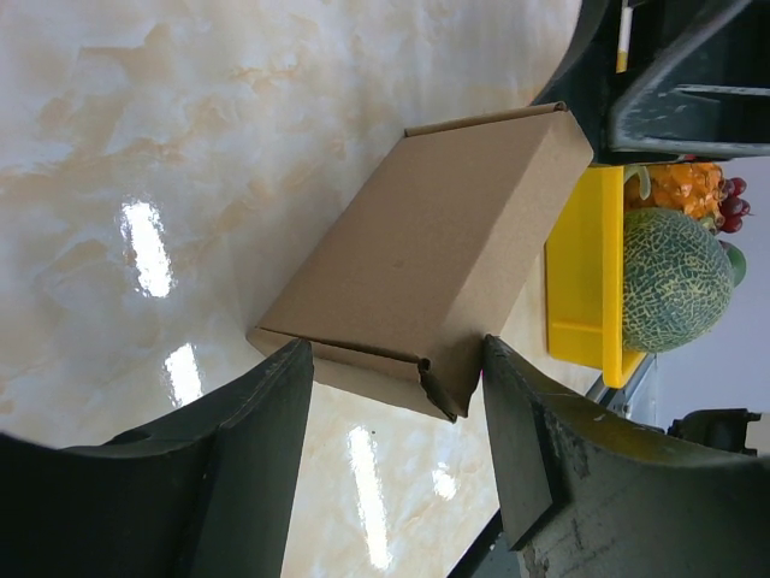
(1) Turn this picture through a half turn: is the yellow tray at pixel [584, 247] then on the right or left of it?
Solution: left
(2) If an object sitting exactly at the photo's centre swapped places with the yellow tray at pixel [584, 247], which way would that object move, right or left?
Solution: right
